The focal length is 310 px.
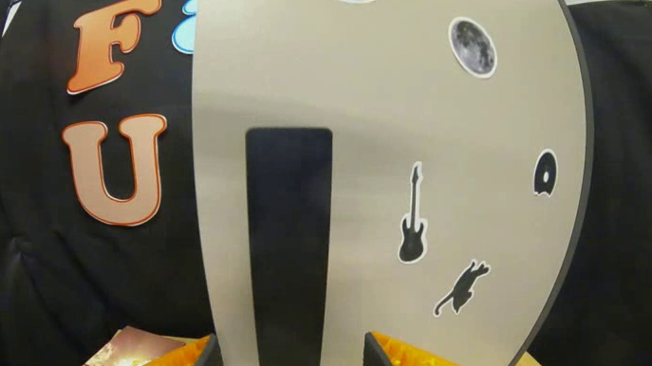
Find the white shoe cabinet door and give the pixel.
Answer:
(381, 142)

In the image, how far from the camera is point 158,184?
0.64 meters

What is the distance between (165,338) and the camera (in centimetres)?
51.8

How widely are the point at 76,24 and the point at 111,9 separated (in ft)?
0.40

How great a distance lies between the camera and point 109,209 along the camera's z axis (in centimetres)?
62.7

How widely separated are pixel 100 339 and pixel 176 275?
390 millimetres

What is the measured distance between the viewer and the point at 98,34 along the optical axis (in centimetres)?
57.7

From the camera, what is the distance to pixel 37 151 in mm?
565

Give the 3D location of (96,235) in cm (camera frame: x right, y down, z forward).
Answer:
(-58.2, 14.1, 62.6)

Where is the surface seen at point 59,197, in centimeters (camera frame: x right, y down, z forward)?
(-69.3, 2.4, 59.5)

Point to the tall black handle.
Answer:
[288,256]

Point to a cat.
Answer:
(462, 286)

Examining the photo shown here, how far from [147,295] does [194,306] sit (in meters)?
0.13

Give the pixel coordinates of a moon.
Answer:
(473,46)

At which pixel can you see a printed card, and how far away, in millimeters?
[120,357], 415 millimeters

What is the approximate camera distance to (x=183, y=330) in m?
0.69

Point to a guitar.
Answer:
[412, 216]

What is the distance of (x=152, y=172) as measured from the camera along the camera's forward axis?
0.64 metres

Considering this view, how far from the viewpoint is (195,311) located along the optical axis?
2.261 ft

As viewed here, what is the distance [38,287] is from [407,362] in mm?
1023
